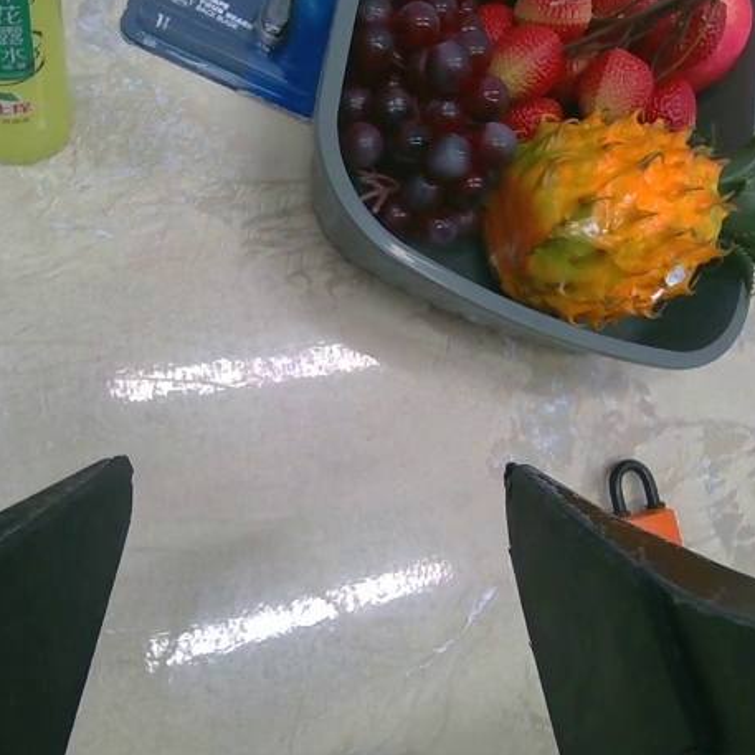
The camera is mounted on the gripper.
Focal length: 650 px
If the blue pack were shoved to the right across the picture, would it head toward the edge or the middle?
The middle

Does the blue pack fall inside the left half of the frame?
Yes

